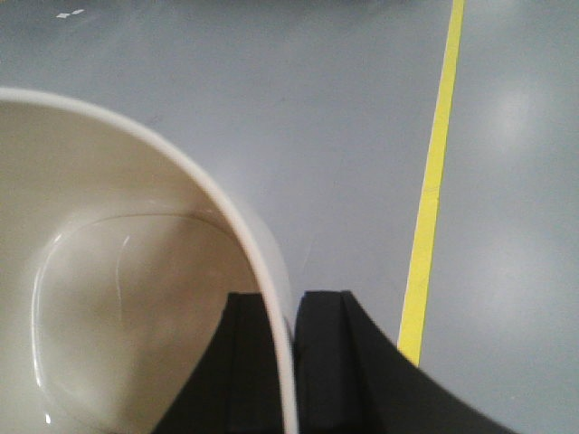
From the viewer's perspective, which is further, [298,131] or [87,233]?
[298,131]

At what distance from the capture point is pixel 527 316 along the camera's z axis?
44.30 inches

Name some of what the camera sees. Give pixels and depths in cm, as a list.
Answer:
- bin (118, 262): 18.0 cm

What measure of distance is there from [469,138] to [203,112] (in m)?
1.017

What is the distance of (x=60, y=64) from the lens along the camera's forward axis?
2.198 m

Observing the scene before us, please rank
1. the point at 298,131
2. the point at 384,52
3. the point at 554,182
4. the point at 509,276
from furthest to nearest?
the point at 384,52, the point at 298,131, the point at 554,182, the point at 509,276

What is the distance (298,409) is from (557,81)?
198.3 centimetres

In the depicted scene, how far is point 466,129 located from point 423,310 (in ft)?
2.419

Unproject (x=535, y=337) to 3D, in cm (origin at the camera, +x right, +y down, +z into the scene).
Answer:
(59.7, 32.9, 108.9)

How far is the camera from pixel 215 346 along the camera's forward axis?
0.302 feet

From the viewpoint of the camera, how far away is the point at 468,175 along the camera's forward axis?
144.6cm

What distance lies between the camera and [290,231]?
4.493ft

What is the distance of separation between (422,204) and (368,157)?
10.43 inches

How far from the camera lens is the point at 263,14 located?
2.319 metres

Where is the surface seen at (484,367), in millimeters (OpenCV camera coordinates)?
(460, 389, 1055)

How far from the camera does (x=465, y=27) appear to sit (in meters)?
2.027

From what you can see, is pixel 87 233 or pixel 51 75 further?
pixel 51 75

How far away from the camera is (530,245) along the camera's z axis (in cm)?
125.5
